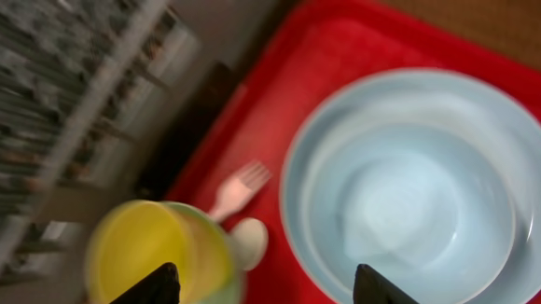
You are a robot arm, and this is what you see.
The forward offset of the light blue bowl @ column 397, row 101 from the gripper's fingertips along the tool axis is 6.2 in.
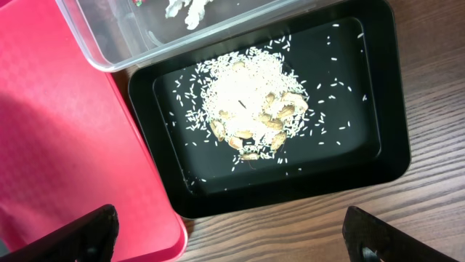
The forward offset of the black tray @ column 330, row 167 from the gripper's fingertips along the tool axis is 6.7 in.
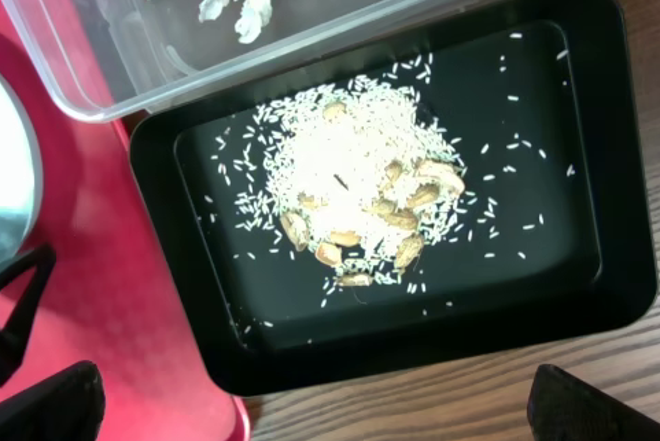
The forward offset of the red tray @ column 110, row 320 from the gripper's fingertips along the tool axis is 7.8 in.
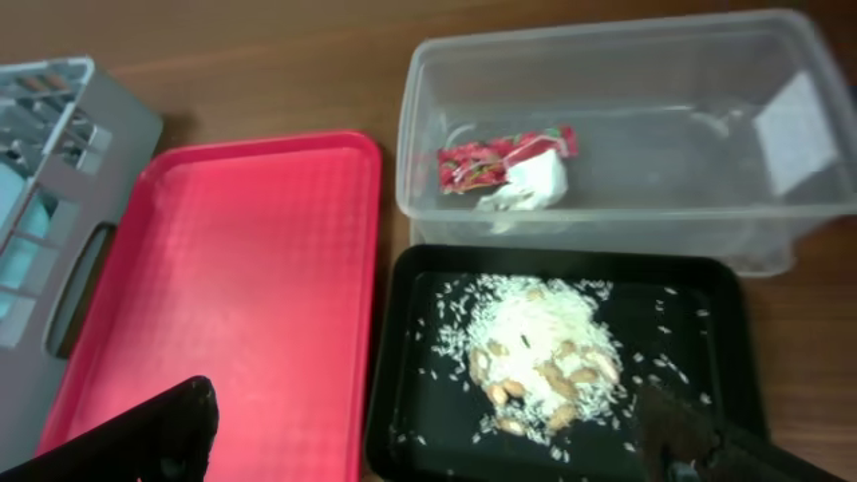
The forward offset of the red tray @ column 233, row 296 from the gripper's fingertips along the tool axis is 11.6 in.
